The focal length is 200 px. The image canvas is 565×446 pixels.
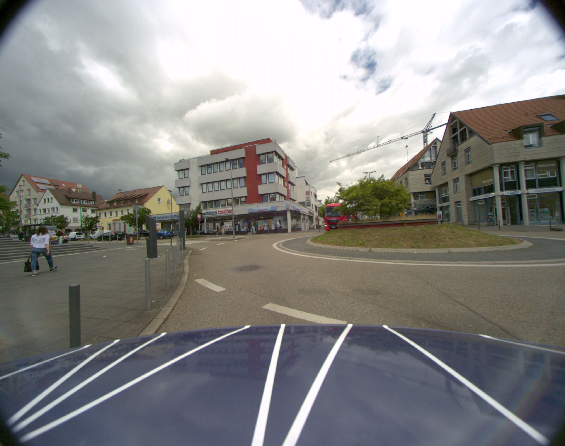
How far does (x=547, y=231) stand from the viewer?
16.9 metres

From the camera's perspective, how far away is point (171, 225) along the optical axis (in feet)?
135

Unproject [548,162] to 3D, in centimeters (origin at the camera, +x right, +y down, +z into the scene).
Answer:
(2880, -678, 2155)

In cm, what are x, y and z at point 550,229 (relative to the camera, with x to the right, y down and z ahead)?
(2297, 39, 1704)

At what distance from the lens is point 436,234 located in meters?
10.4

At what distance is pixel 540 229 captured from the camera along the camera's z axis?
18160 millimetres

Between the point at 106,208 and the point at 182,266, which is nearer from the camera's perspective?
the point at 182,266

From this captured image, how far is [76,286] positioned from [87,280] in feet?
2.56

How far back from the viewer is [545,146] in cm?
2109

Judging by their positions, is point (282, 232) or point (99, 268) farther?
point (282, 232)

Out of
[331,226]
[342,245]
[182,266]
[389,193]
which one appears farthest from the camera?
[331,226]

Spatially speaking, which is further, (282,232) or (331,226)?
(282,232)

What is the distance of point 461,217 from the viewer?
28.7 m

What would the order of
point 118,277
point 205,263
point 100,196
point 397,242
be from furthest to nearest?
point 100,196 → point 397,242 → point 205,263 → point 118,277

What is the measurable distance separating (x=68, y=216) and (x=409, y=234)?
244 ft

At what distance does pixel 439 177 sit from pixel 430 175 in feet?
22.7

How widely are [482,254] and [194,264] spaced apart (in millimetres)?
12122

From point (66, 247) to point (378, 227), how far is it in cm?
2108

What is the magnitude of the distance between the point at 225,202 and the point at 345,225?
99.9ft

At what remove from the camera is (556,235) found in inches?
541

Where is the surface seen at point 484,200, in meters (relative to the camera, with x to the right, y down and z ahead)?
(25.16, -3.08, 24.80)

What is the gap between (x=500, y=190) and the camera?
886 inches

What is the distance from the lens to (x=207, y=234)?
3588cm
